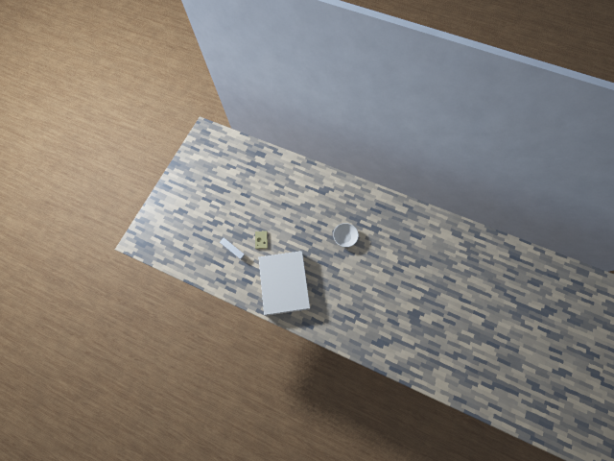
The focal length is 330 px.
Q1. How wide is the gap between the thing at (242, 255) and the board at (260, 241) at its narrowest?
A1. About 4.1 centimeters.

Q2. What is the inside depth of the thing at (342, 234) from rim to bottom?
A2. About 2.2 centimeters.

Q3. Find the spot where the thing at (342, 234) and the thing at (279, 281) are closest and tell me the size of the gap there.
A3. About 11.6 centimeters.

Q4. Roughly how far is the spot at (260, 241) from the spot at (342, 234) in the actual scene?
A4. About 28.3 centimeters.

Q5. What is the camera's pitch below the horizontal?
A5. About 72 degrees.

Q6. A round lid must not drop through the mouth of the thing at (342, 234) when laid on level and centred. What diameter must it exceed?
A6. About 8.1 centimeters.

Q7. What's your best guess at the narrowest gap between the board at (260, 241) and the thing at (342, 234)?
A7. About 22.7 centimeters.

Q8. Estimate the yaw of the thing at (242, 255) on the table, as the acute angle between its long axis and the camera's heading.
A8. About 48 degrees.

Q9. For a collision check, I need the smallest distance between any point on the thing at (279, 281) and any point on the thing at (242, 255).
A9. About 5.3 centimeters.

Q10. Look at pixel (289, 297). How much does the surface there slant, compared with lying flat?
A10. About 0 degrees.

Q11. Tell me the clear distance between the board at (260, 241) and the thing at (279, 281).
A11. About 3.6 centimeters.

